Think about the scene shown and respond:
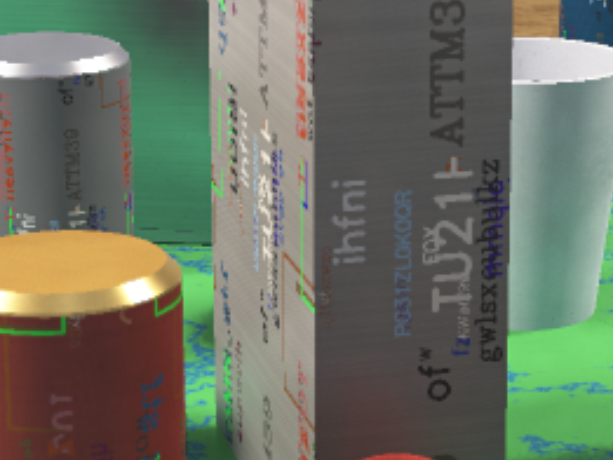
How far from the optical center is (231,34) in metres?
0.786

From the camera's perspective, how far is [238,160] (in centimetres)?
79.0

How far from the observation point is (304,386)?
720 mm

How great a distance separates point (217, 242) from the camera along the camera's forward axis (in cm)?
83.5

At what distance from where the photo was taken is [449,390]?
71.7 cm

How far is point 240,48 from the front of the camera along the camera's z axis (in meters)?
0.773
